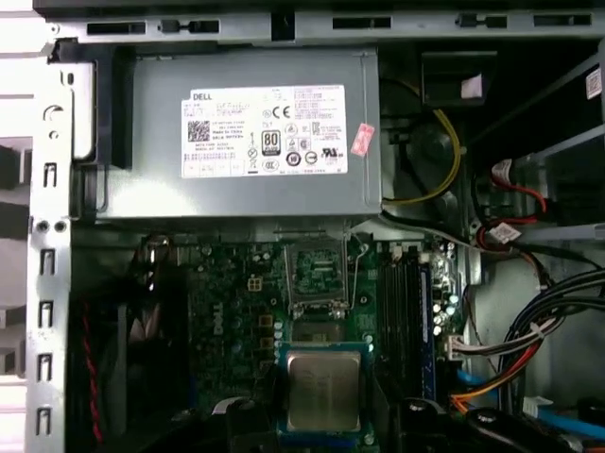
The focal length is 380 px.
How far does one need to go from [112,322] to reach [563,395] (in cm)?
36.7

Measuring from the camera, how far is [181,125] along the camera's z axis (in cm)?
17.6

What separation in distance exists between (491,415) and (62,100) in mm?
202

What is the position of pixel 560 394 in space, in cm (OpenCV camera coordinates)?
(22.7, 14.3, 32.5)

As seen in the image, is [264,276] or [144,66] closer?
[144,66]

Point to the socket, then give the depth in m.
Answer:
(318, 274), 0.313 m

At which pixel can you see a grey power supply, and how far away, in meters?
[251,131], 0.176 meters

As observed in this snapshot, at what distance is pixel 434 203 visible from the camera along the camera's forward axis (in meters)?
0.33

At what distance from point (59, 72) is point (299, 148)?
11.2cm

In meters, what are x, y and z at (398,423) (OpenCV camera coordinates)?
(0.028, 0.054, 0.105)

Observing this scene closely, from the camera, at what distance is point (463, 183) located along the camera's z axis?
32.3cm

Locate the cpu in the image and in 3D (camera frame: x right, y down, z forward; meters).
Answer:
(321, 389), at (0.008, 0.064, 0.150)

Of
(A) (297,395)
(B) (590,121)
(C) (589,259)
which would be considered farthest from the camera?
(C) (589,259)

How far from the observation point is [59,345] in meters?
0.16

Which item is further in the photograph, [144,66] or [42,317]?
[144,66]

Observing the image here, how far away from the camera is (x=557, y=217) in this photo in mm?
234

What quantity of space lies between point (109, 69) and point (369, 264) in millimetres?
228

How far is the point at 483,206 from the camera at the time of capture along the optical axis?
319 mm

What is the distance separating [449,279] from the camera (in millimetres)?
312

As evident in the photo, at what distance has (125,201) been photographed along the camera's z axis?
0.17 metres
